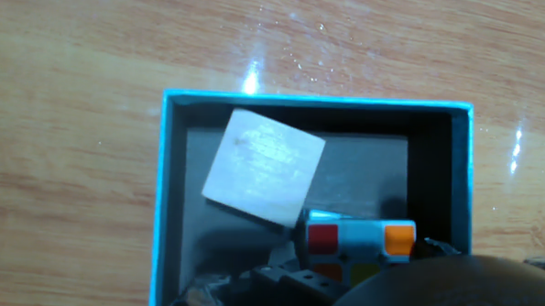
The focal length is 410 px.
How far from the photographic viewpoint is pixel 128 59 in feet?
0.849

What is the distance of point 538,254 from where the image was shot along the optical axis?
0.274 m

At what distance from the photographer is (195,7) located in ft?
0.863

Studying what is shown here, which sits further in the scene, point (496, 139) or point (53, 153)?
point (496, 139)

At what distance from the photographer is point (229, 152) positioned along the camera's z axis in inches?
7.96

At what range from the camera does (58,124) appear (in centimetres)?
25.4

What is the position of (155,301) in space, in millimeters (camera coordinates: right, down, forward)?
(-50, 64, 180)

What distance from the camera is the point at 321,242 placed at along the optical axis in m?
0.190

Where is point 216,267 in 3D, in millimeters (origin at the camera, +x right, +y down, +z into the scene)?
(-34, 70, 254)

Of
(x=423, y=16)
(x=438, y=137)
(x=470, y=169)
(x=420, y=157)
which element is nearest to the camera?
(x=470, y=169)

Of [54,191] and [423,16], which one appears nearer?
[54,191]

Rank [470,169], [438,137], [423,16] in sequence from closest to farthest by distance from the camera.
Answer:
[470,169], [438,137], [423,16]

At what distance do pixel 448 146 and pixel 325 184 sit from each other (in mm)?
78

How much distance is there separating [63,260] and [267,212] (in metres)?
0.137

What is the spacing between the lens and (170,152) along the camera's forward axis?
202mm

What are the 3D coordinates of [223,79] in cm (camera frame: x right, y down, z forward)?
(-3.1, -4.6, 26.3)

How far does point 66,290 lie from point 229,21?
0.628ft

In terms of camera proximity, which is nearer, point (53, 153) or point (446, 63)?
point (53, 153)

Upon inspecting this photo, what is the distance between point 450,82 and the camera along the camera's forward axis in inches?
10.78

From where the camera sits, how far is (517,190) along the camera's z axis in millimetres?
275

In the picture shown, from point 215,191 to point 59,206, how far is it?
0.114 metres

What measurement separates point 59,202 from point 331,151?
16.7 centimetres

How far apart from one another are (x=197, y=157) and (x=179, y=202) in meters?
0.034
